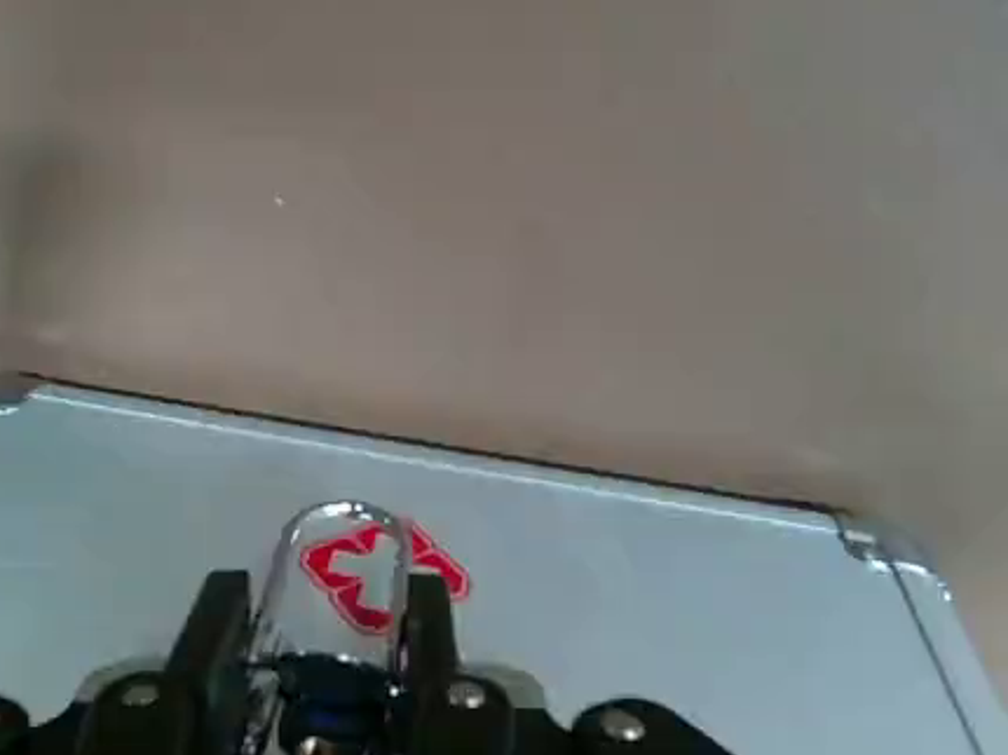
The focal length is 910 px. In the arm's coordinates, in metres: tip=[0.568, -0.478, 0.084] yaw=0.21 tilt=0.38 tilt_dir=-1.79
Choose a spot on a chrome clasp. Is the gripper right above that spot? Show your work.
Chrome clasp: pixel (341, 561)
Where the gripper would land: (331, 622)
Gap right in the image: about -0.002 m
Gap up in the image: about -0.007 m (measured parallel to the ground, though from here the point appears above the landing spot)
Image right, in the arm's axes = (cos(yaw), sin(yaw)) = (cos(0.21), sin(0.21)) = (0.978, 0.208)
Image up, in the arm's axes = (-sin(yaw), cos(yaw)) = (-0.208, 0.978)
Move = gap right * image right + gap up * image up = -0.002 * (0.978, 0.208) + (-0.007) * (-0.208, 0.978) = (0.000, -0.007) m
Goal = tip + move = (0.568, -0.478) + (0.000, -0.007) = (0.568, -0.485) m
Distance to move = sqrt(0.000^2 + (-0.007)^2) = 0.007 m
Lined up (within 0.02 m)? 0.007 < 0.02, so yes
